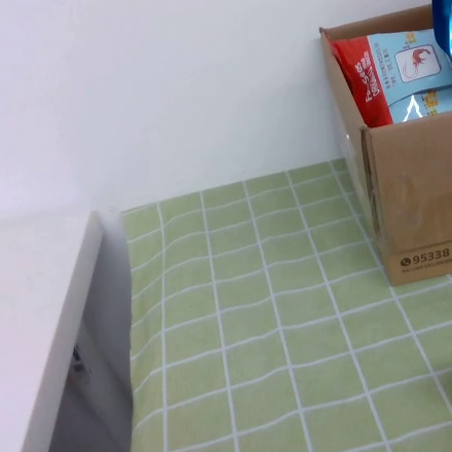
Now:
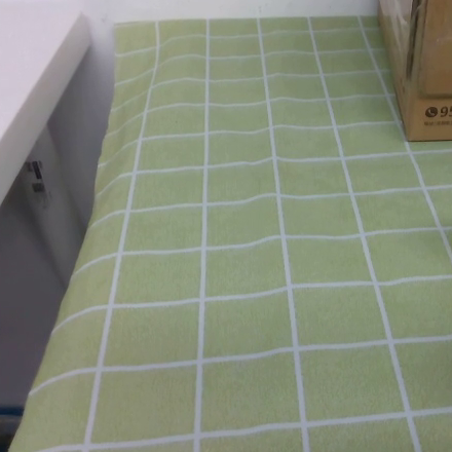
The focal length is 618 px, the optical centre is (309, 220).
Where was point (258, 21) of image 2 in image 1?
[244, 183]
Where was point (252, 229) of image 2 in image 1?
[272, 406]
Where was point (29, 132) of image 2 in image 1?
[67, 341]
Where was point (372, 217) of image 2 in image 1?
[373, 373]
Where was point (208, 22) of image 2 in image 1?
[201, 194]
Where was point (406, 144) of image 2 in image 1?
[391, 289]
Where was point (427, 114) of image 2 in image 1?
[403, 264]
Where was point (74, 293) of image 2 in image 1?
out of view
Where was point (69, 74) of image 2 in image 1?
[90, 271]
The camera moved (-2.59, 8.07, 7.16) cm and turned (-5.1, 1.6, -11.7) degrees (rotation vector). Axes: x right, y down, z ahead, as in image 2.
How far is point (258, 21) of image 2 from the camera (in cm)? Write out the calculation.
In image 1: (244, 183)
Lens distortion: small
Corrected for the turn = (244, 183) rotated by (5.1, -1.6, 11.7) degrees = (240, 113)
Parallax in y = 113 - 21 = 92 px
Pixels from centre = 113 - 220 = -107 px
Depth = (focal length × move down - pixels from centre × move ahead) / parallax = (618 × 8.07 - (-107) × 7.16) / 92 = (4987.26 - (-766.12)) / 92 = 5753.38 / 92 = 62.5 cm
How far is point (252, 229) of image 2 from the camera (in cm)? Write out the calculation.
In image 1: (272, 406)
Lens distortion: small
Corrected for the turn = (272, 406) rotated by (5.1, -1.6, 11.7) degrees = (225, 335)
Parallax in y = 335 - 229 = 106 px
Pixels from centre = 335 - 220 = 115 px
Depth = (focal length × move down - pixels from centre × move ahead) / parallax = (618 × 8.07 - 115 × 7.16) / 106 = (4987.26 - 823.4) / 106 = 4163.86 / 106 = 39.3 cm
